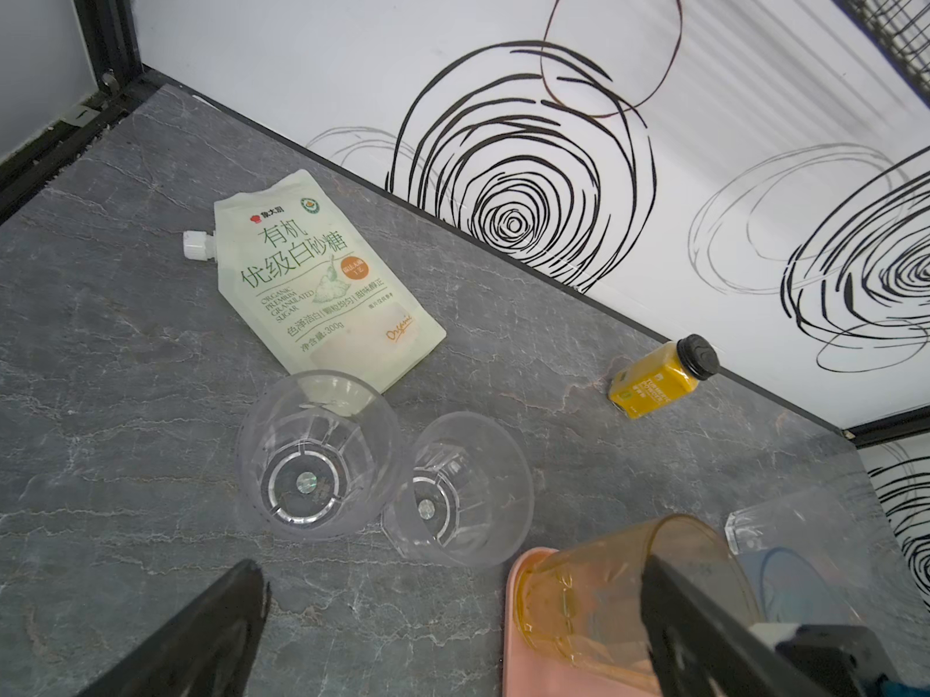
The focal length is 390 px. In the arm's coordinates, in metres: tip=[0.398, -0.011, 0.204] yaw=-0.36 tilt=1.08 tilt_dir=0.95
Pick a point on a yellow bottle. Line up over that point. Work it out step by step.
Yellow bottle: pixel (664, 376)
Spot straight below the gripper: (313, 601)
Offset right in the picture ≈ 0.299 m
Offset up in the picture ≈ 0.181 m
Picture right, in the arm's axes = (cos(yaw), sin(yaw)) = (cos(-0.36), sin(-0.36)) = (0.936, -0.352)
Picture up, in the arm's axes = (-sin(yaw), cos(yaw)) = (0.352, 0.936)
Move = offset right × picture right + offset up × picture up = 0.299 × (0.936, -0.352) + 0.181 × (0.352, 0.936) = (0.344, 0.064) m
Target = tip + move = (0.398, -0.011) + (0.344, 0.064) = (0.742, 0.053) m
Length of the move = √(0.344² + 0.064²) = 0.350 m
Lined up to begin with (within 0.02 m)? 0.350 ≥ 0.02, so no
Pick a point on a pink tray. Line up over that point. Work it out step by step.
Pink tray: pixel (525, 669)
Spot straight below the gripper: (313, 601)
Offset right in the picture ≈ 0.154 m
Offset up in the picture ≈ -0.039 m
Picture right, in the arm's axes = (cos(yaw), sin(yaw)) = (cos(-0.36), sin(-0.36)) = (0.936, -0.352)
Picture up, in the arm's axes = (-sin(yaw), cos(yaw)) = (0.352, 0.936)
Move = offset right × picture right + offset up × picture up = 0.154 × (0.936, -0.352) + (-0.039) × (0.352, 0.936) = (0.130, -0.091) m
Target = tip + move = (0.398, -0.011) + (0.130, -0.091) = (0.528, -0.102) m
Length of the move = √(0.130² + (-0.091)²) = 0.159 m
Lined up to begin with (within 0.02 m)? 0.159 ≥ 0.02, so no
